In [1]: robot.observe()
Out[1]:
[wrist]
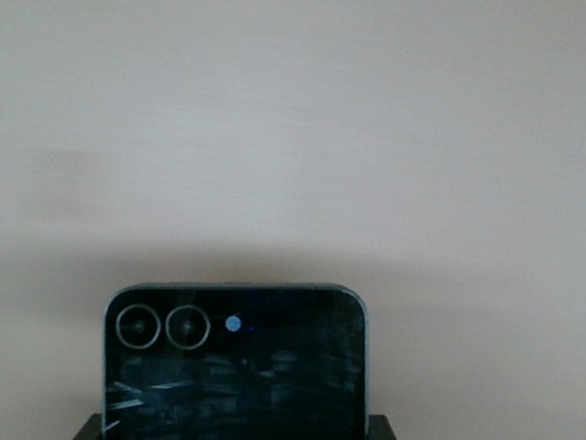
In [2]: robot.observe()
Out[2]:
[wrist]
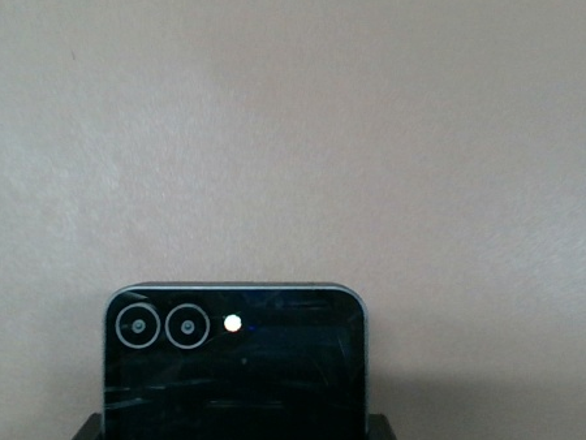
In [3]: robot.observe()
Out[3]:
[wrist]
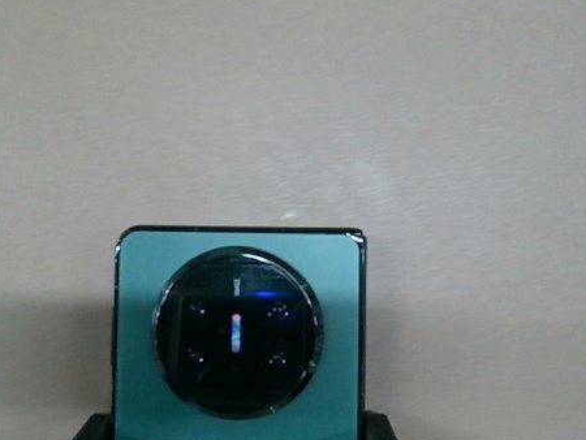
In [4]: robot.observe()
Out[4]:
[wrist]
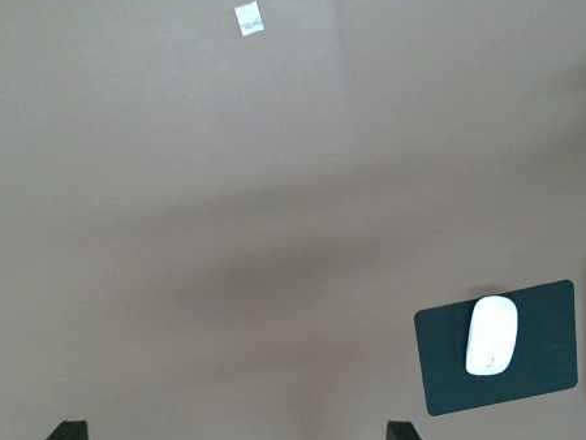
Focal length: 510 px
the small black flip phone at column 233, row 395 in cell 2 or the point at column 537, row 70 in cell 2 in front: The small black flip phone at column 233, row 395 in cell 2
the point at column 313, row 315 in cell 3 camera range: 13.1 centimetres
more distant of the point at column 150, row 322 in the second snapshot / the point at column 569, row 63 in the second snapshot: The point at column 569, row 63 in the second snapshot
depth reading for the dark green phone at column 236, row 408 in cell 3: 12.9 centimetres
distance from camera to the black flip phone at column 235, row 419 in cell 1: 13.4 centimetres
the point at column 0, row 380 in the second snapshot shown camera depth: 15.6 centimetres
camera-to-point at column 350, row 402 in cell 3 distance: 13.5 centimetres
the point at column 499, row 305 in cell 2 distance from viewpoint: 17.9 centimetres
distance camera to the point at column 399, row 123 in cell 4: 58.5 centimetres
